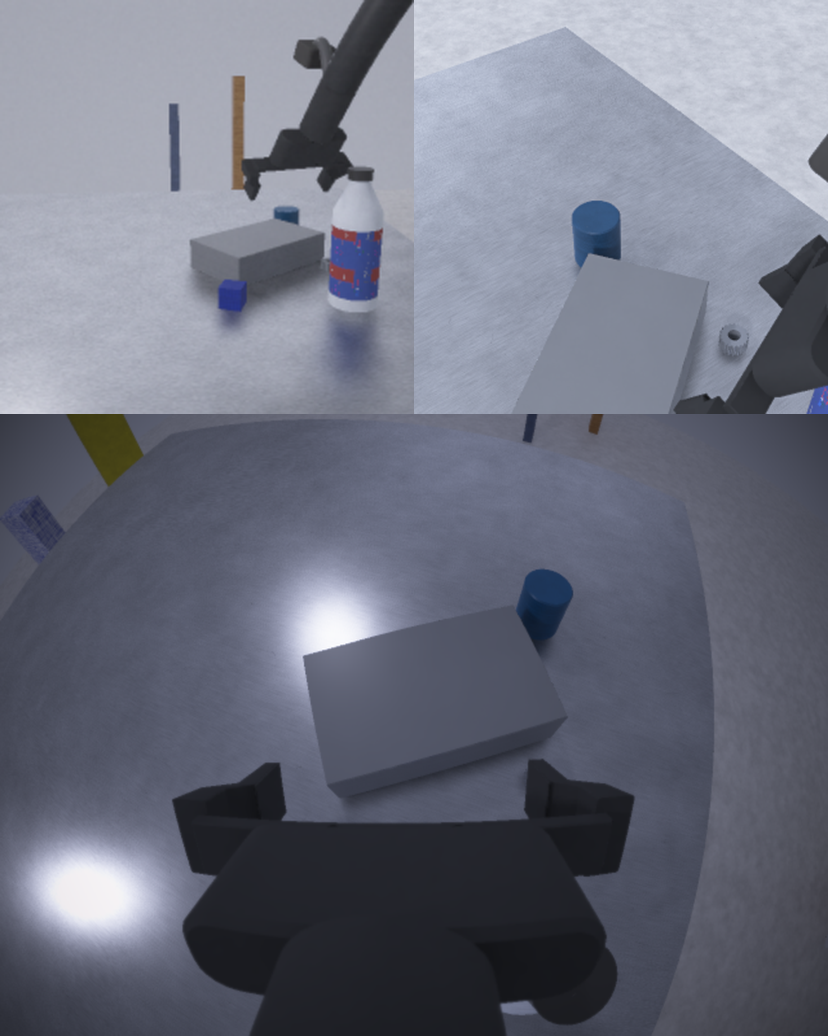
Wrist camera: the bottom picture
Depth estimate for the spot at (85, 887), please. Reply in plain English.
Around 25.5 cm.
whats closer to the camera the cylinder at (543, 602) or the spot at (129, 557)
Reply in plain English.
The closer one is the cylinder at (543, 602).
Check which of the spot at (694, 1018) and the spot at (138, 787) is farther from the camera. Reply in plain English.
It's the spot at (694, 1018).
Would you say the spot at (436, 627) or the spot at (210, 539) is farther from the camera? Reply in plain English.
The spot at (210, 539), it's more distant.
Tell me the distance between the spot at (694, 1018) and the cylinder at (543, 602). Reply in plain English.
approx 159.5 cm
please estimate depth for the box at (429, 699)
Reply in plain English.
27.2 cm or so.
